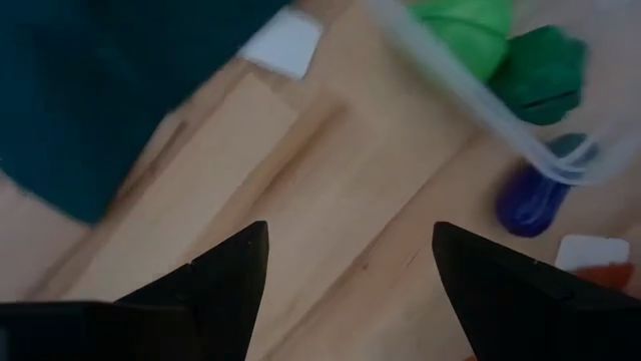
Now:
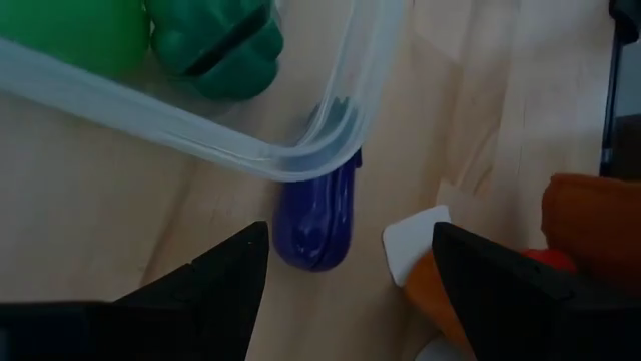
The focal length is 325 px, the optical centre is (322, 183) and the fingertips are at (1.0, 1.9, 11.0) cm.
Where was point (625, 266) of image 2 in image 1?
out of view
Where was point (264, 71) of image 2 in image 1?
[558, 115]
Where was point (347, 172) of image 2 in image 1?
[564, 189]
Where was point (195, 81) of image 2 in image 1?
[520, 110]
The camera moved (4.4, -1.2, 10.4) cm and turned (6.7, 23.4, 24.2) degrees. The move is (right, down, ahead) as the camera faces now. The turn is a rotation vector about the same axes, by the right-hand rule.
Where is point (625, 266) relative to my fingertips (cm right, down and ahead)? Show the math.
Same point in image 1: out of view, so can't triangulate
Depth by eye: about 16.1 cm
Right of the camera: about 15.2 cm
Down from the camera: about 4.1 cm
Offset = (right, down, depth) - fingertips = (15.2, 4.1, 16.1) - (1.0, 1.9, 11.0) = (14.2, 2.2, 5.1) cm
Is that point where the fingertips would close? no
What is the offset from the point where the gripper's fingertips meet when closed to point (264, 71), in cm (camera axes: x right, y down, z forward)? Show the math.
Same point in image 1: (558, 115)
Lens distortion: small
Without the rotation = (558, 115) rotated by (-6.7, -23.4, -24.2) degrees = (364, 111)
Parallax in x = 364 - 264 = 100 px
Pixels from centre = 364 - 322 = 42 px
Depth = (focal length * move right - pixels from centre * move ahead) / parallax = (325 * 4.4 - 42 * 10.4) / 100 = (1430 - 436.8) / 100 = 993.2 / 100 = 9.9 cm
Right of the camera = (x - centre x) * depth / focal length = (264 - 322) * 9.9 / 325 = -1.8 cm
Down from the camera = (y - centre y) * depth / focal length = (71 - 183) * 9.9 / 325 = -3.4 cm
Offset = (right, down, depth) - fingertips = (-1.8, -3.4, 9.9) - (1.0, 1.9, 11.0) = (-2.8, -5.3, -1.1) cm
Is that point where the fingertips would close? no
